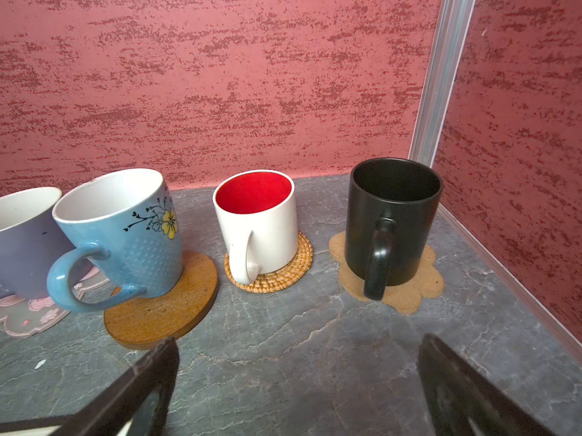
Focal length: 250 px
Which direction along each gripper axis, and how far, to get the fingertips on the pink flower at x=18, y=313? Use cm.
Go 29.1 cm left, 11.4 cm down and 12.0 cm forward.
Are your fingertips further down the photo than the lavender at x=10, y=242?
Yes.
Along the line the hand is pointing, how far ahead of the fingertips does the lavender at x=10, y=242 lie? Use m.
About 0.126 m along the axis.
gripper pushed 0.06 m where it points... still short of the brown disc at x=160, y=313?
Yes.
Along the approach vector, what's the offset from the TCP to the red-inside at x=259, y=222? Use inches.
The red-inside at x=259, y=222 is 5.4 in ahead.
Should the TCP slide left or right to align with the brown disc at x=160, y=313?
Left, judging by the image.
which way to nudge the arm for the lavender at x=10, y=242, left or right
Left for the lavender at x=10, y=242.
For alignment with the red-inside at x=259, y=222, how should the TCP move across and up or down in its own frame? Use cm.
The sideways and vertical offset from the gripper's axis to the red-inside at x=259, y=222 is 3.4 cm left and 2.1 cm down.
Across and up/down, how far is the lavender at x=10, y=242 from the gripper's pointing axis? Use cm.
The alignment correction needed for the lavender at x=10, y=242 in the end effector's frame is 26.4 cm left and 3.5 cm down.
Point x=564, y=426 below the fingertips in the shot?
Yes.
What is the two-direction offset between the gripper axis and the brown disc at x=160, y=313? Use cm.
The in-plane displacement from the gripper axis to the brown disc at x=160, y=313 amounts to 13.0 cm left and 9.9 cm down.
